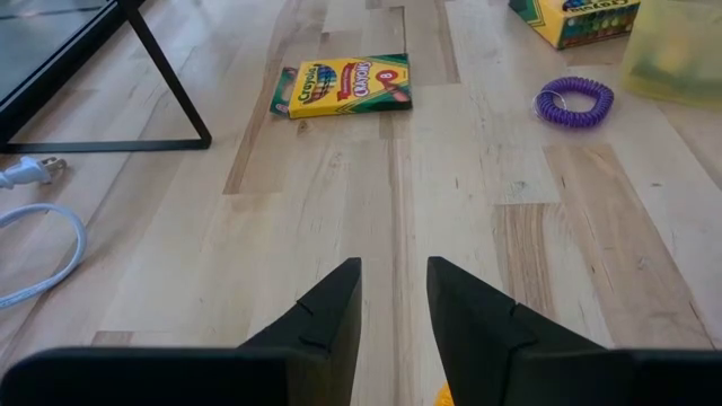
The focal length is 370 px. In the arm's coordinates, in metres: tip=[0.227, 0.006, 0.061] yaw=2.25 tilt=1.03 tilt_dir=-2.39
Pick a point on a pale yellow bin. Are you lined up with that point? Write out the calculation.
Pale yellow bin: at (672, 56)
Spot straight below the gripper: (407, 352)
Gap right in the image ≈ 0.181 m
Gap up in the image ≈ 0.164 m
Image right, in the arm's axes = (cos(yaw), sin(yaw)) = (cos(2.25), sin(2.25)) = (-0.628, 0.778)
Image up, in the arm's axes = (-sin(yaw), cos(yaw)) = (-0.778, -0.628)
Move = gap right · image right + gap up · image up = 0.181 · (-0.628, 0.778) + 0.164 · (-0.778, -0.628) = (-0.241, 0.038) m
Goal = tip + move = (0.227, 0.006) + (-0.241, 0.038) = (-0.014, 0.044) m
Distance to move = √((-0.241)² + 0.038²) = 0.244 m
Lined up (within 0.02 m)? 0.244 ≥ 0.02, so no
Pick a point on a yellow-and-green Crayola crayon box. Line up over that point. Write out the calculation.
Yellow-and-green Crayola crayon box: at (346, 85)
Spot straight below the gripper: (407, 352)
Gap right in the image ≈ -0.033 m
Gap up in the image ≈ 0.212 m
Image right, in the arm's axes = (cos(yaw), sin(yaw)) = (cos(2.25), sin(2.25)) = (-0.628, 0.778)
Image up, in the arm's axes = (-sin(yaw), cos(yaw)) = (-0.778, -0.628)
Move = gap right · image right + gap up · image up = -0.033 · (-0.628, 0.778) + 0.212 · (-0.778, -0.628) = (-0.144, -0.159) m
Goal = tip + move = (0.227, 0.006) + (-0.144, -0.159) = (0.083, -0.153) m
Distance to move = √((-0.144)² + (-0.159)²) = 0.215 m
Lined up to begin with (within 0.02 m)? 0.215 ≥ 0.02, so no
